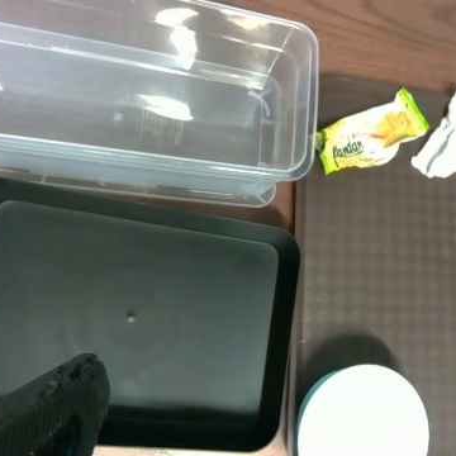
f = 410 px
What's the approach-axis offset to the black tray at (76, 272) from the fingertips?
Close to 22.5 centimeters.
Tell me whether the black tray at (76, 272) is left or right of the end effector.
Confirmed: left.
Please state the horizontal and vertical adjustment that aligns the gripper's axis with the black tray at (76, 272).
Move 18.1 centimeters left and 11.5 centimeters down.
